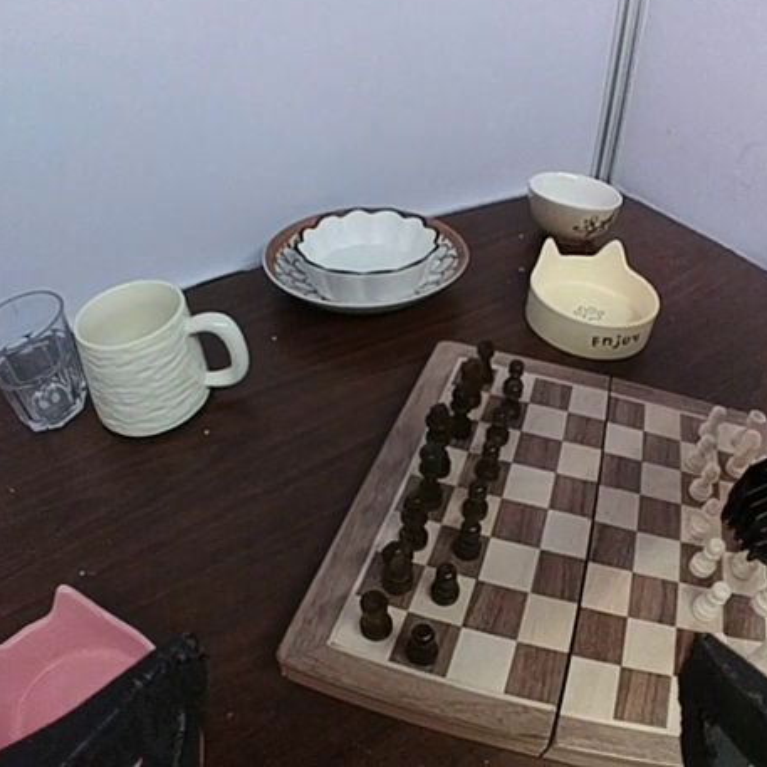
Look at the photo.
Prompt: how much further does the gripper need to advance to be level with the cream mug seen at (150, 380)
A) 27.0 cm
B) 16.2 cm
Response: A) 27.0 cm

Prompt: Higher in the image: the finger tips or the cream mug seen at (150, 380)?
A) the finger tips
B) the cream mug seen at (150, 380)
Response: B) the cream mug seen at (150, 380)

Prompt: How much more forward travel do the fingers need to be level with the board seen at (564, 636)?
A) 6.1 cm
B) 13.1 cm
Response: B) 13.1 cm

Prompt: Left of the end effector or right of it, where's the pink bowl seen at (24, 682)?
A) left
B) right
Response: A) left

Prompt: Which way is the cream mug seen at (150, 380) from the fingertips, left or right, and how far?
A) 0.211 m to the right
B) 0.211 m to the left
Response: B) 0.211 m to the left

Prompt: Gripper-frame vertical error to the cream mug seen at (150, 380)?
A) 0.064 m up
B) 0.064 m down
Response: B) 0.064 m down

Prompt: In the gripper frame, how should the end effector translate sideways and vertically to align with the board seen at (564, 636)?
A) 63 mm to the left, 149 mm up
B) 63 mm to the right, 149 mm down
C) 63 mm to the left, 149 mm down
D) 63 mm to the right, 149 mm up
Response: B) 63 mm to the right, 149 mm down

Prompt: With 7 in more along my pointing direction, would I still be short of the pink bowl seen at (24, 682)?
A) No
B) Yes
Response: A) No

